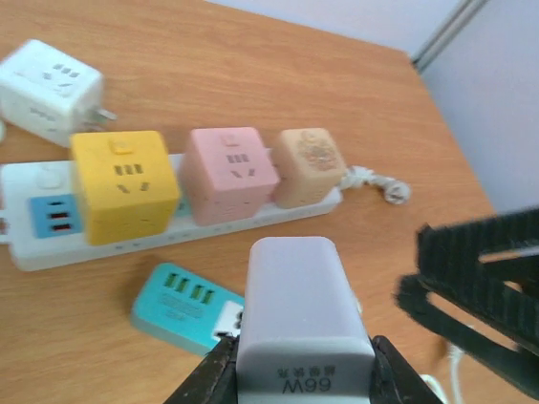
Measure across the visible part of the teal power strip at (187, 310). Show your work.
Actual span ≈ 5.4 cm
Opposite edges: (172, 343), (203, 278)
Span in pixels = √((203 − 172)² + (343 − 278)²) = 72 px
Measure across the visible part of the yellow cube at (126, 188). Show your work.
Actual span ≈ 7.8 cm
Opposite edges: (115, 132), (136, 237)
Span in pixels = √((136 − 115)² + (237 − 132)²) = 107 px
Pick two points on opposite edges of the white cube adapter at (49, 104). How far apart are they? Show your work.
Actual span ≈ 7.2 cm
Opposite edges: (35, 134), (73, 58)
Span in pixels = √((73 − 35)² + (134 − 58)²) = 85 px
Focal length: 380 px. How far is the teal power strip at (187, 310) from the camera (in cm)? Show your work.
Depth = focal length × actual span / span in pixels = 380 × 5.4 / 72 = 28.5 cm
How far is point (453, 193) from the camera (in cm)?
58.8
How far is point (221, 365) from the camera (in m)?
0.077
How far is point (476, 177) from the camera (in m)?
0.647
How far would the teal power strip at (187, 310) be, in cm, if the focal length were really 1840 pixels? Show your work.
Depth = focal length × actual span / span in pixels = 1840 × 5.4 / 72 = 138.0 cm
